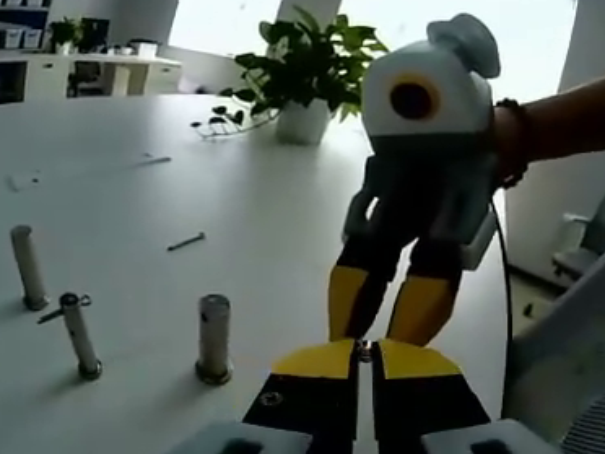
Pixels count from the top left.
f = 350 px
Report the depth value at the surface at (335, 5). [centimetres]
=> Looking through the camera, the surface at (335, 5) is about 240.7 cm away.
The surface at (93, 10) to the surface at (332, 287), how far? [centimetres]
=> A string stretched from the surface at (93, 10) to the surface at (332, 287) would measure 587.0 cm.
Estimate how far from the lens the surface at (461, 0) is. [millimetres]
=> The distance between the lens and the surface at (461, 0) is 1927 mm.
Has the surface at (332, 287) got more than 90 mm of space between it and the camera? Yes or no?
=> Yes
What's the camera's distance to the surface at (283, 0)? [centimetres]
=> Seen from the camera, the surface at (283, 0) lies at a depth of 267.0 cm.
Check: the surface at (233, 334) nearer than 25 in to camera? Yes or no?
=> Yes
